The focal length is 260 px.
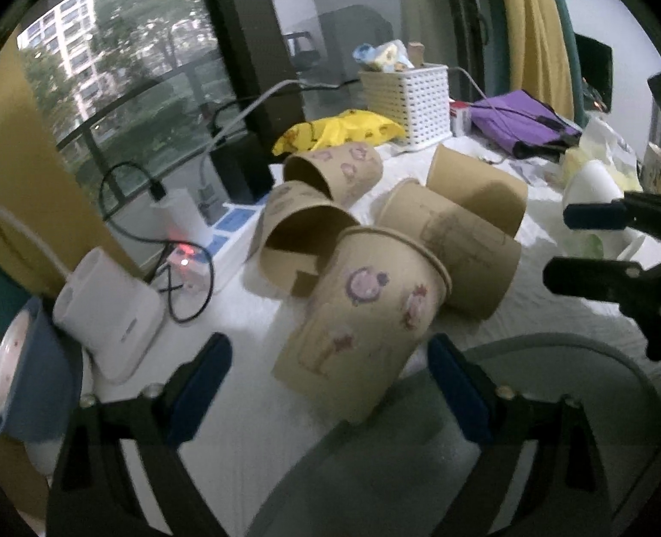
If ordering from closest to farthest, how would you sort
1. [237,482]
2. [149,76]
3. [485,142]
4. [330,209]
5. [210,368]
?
1. [210,368]
2. [237,482]
3. [330,209]
4. [149,76]
5. [485,142]

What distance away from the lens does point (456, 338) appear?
0.148 metres

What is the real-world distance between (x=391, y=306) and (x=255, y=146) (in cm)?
20.9

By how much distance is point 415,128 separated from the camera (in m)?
0.299

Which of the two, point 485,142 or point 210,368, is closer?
point 210,368

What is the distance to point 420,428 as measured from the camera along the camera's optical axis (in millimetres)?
116

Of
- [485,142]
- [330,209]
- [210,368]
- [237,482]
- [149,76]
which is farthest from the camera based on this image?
[485,142]

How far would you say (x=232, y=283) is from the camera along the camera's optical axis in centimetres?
22.7

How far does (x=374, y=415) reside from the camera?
0.127 m

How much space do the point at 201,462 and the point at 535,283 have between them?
27.0 cm

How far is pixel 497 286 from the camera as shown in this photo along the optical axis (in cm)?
12.0

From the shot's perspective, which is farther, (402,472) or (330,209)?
(330,209)

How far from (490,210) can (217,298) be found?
0.777ft

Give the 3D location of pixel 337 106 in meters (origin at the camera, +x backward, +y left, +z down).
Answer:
(-0.398, -0.012, -0.285)

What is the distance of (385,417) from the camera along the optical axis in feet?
0.411

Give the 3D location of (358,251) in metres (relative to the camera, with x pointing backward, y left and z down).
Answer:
(-0.126, -0.013, -0.008)

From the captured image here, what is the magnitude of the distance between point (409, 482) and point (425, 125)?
380 millimetres

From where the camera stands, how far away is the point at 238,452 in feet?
0.407

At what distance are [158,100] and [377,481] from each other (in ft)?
1.520

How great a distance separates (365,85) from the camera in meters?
0.302

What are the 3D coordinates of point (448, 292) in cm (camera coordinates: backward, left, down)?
(-13.0, -6.3, 1.3)

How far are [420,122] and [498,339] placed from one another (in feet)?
0.942

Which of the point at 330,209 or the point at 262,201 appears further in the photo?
the point at 262,201
